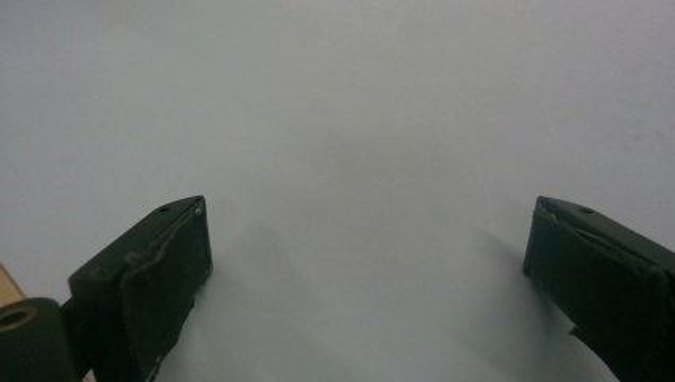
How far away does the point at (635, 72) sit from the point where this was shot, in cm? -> 15.3 cm
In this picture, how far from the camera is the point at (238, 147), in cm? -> 12.5 cm
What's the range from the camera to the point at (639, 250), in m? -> 0.060 m
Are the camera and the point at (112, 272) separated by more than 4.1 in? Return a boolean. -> False
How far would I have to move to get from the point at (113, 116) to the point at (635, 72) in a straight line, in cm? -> 22.3 cm
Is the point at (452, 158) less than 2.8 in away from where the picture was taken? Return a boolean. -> False
